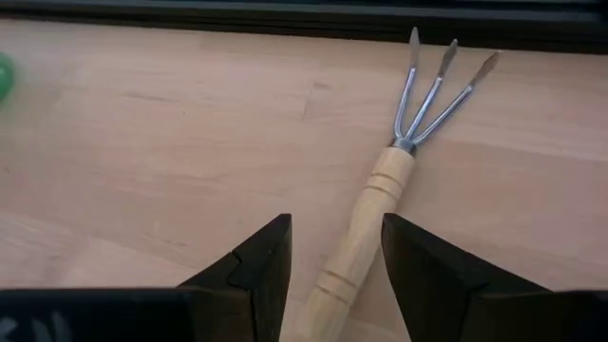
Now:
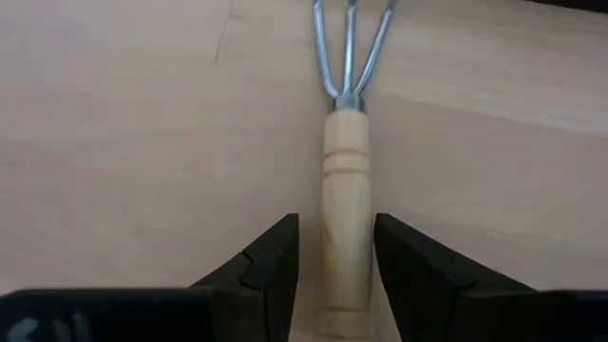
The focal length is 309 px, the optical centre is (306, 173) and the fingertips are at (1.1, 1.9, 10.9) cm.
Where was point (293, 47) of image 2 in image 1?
[373, 106]
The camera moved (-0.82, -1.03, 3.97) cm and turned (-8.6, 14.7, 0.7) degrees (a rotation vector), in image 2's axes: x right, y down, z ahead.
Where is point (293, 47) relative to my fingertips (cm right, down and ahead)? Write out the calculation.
Same point in image 1: (373, 106)
Lens distortion: small, but there's too little parallax to triangulate reliably
Depth by eye ≈ 13.3 cm
Right of the camera = (x - centre x) * depth / focal length = (293 - 306) * 13.3 / 309 = -0.6 cm
Down from the camera = (y - centre y) * depth / focal length = (47 - 173) * 13.3 / 309 = -5.4 cm
From the fingertips = (right, down, depth) - fingertips = (-0.6, -5.4, 13.3) - (1.1, 1.9, 10.9) = (-1.7, -7.3, 2.4) cm
Is that point where the fingertips would close? no
